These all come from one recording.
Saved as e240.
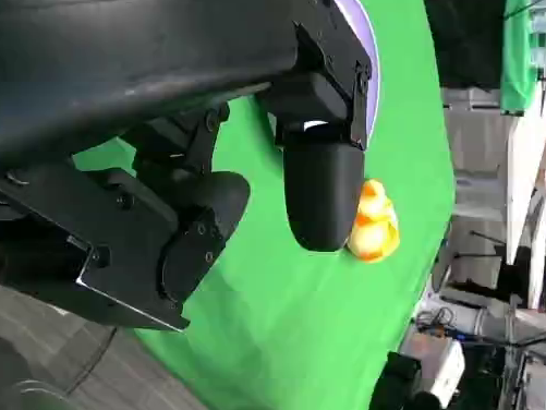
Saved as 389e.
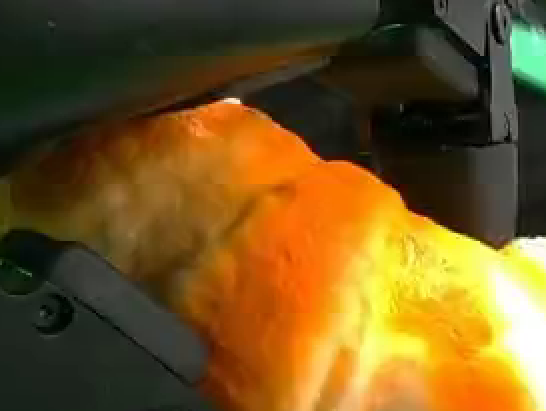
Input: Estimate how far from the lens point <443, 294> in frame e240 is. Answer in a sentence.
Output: It's roughly 2812 millimetres from the lens.
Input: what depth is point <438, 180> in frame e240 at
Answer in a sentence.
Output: I'd estimate 800 millimetres.
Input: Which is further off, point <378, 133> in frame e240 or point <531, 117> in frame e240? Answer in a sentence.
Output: Point <531, 117> in frame e240 lies farther out.
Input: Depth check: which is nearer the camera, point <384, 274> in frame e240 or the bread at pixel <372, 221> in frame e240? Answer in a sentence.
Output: The closer one is the bread at pixel <372, 221> in frame e240.
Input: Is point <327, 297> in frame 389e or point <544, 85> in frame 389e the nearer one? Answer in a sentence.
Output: Point <327, 297> in frame 389e is closest.
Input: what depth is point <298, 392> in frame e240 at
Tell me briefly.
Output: Depth: 479 millimetres.
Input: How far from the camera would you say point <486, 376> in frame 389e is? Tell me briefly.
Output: Somewhere near 102 millimetres.
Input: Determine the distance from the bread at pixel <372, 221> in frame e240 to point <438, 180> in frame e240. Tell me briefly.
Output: About 355 millimetres, straight-line.
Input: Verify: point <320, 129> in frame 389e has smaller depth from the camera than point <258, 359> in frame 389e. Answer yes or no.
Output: No.
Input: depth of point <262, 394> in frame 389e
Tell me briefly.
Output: Approximately 100 millimetres.
